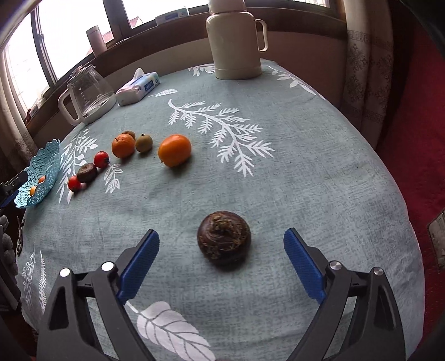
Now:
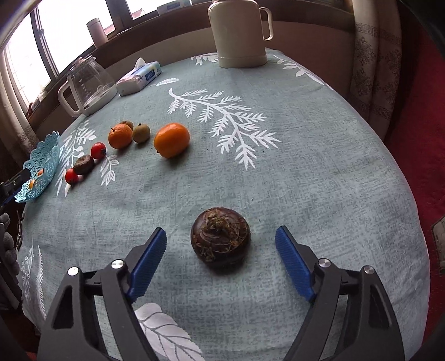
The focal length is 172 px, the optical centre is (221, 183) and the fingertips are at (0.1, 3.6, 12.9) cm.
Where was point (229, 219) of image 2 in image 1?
[232, 221]
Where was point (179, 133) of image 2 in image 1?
[181, 144]
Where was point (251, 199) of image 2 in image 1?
[250, 204]
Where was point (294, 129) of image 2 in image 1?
[288, 139]
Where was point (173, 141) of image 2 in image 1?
[176, 152]
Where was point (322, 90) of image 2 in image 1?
[315, 100]
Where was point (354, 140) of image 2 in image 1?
[344, 147]
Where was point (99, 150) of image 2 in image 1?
[103, 159]
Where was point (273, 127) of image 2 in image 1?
[269, 137]
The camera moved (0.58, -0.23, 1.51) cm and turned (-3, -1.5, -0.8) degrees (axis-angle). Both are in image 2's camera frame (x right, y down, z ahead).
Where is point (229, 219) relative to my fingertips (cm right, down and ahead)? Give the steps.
Same point in image 1: (232, 221)
Lens distortion: small
Corrected for the turn = (232, 221) rotated by (3, 1.5, 0.8) degrees = (236, 212)
Shift in x = 236 - 229 = 7 px, too small to triangulate
Depth by eye ≈ 11.2 cm
Right of the camera = (x - centre x) * depth / focal length = (229 - 221) * 11.2 / 172 = 0.5 cm
Down from the camera = (y - centre y) * depth / focal length = (219 - 183) * 11.2 / 172 = 2.3 cm
Offset = (right, down, depth) - fingertips = (0.5, 2.3, 11.2) - (0.1, 3.6, 12.9) = (0.4, -1.3, -1.7) cm
Between the fingers? maybe
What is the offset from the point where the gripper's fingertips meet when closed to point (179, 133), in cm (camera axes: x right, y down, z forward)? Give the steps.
Same point in image 1: (181, 144)
Lens distortion: small
Corrected for the turn = (181, 144) rotated by (3, 1.5, 0.8) degrees = (186, 134)
Shift in x = 186 - 179 = 7 px, too small to triangulate
Depth by eye ≈ 17.4 cm
Right of the camera ≈ -4.5 cm
Down from the camera ≈ -5.4 cm
Offset = (right, down, depth) - fingertips = (-4.5, -5.4, 17.4) - (0.1, 3.6, 12.9) = (-4.6, -9.0, 4.5) cm
Between the fingers? no
